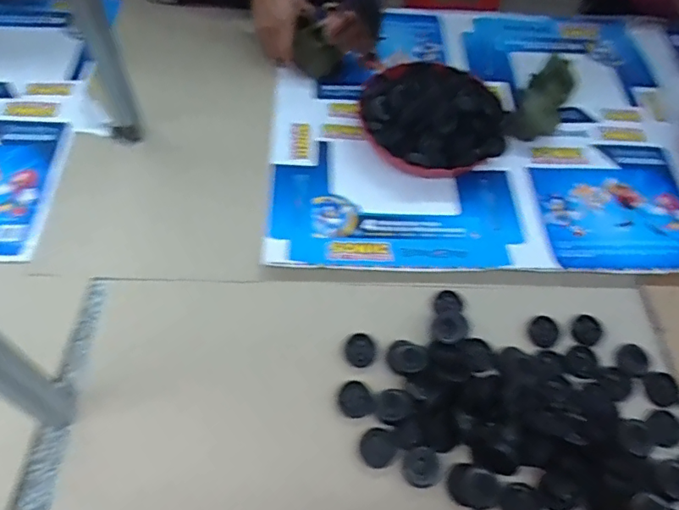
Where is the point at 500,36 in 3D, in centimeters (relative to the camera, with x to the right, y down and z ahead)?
(33.3, -45.0, 108.7)

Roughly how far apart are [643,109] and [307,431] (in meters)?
0.867

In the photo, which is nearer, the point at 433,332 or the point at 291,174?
the point at 433,332

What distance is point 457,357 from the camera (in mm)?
653

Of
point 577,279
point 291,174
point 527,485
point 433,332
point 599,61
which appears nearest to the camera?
point 527,485

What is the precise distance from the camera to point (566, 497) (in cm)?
59.1

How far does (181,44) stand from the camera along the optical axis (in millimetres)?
1097

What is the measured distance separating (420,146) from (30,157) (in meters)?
0.603

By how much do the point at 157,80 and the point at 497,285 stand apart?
2.768 ft

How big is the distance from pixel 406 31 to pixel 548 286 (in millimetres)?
601

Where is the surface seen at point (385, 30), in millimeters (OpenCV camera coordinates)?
(95, -462, 1081)

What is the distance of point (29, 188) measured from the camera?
2.579ft

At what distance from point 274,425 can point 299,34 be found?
0.675 metres

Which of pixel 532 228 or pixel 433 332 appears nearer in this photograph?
pixel 433 332

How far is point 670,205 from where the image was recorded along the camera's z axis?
2.832 ft

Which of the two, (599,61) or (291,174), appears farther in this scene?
(599,61)

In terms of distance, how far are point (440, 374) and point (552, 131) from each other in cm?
51.4

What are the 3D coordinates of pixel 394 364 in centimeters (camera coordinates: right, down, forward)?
(6.9, 13.5, 65.0)

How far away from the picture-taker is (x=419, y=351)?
0.645 m

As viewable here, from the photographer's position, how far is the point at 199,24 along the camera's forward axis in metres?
1.073

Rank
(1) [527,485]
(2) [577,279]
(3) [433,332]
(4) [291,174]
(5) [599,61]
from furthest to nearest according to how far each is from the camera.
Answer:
(5) [599,61], (4) [291,174], (2) [577,279], (3) [433,332], (1) [527,485]

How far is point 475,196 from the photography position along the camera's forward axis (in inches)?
32.46

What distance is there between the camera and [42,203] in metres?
0.773
